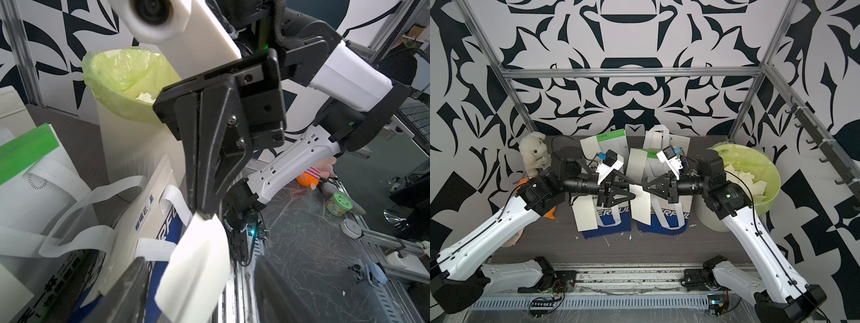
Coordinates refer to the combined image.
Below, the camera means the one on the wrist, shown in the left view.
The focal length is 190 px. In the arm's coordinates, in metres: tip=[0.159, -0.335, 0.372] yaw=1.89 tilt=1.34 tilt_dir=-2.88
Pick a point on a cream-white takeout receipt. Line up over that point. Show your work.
Cream-white takeout receipt: pixel (193, 270)
Spot straight below the gripper: (196, 269)
Offset right in the image ≈ -0.001 m
Offset up in the image ≈ 0.000 m
Image right, in the arm's axes = (cos(yaw), sin(yaw)) = (cos(1.89), sin(1.89)) = (-0.314, 0.949)
Image up, in the arm's axes = (-sin(yaw), cos(yaw)) = (-0.949, -0.314)
Move = offset right * image right + offset up * image up = -0.001 * (-0.314, 0.949) + 0.000 * (-0.949, -0.314) = (0.000, -0.001) m
New position = tip + move = (0.159, -0.335) + (0.000, -0.001) = (0.159, -0.336) m
Length of the move = sqrt(0.000^2 + (-0.001)^2) = 0.001 m
Lined up to begin with (within 0.02 m)? 0.001 < 0.02, so yes
